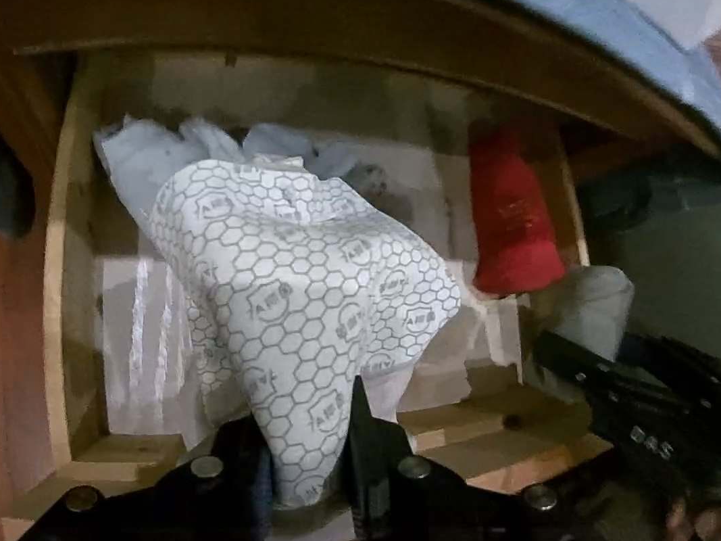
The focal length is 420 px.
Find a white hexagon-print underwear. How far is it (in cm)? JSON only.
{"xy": [296, 295], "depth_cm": 9.5}
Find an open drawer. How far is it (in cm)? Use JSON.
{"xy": [56, 282], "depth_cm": 18.7}
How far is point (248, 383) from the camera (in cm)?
9.5
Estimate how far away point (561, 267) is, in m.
0.29
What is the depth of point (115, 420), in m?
0.24
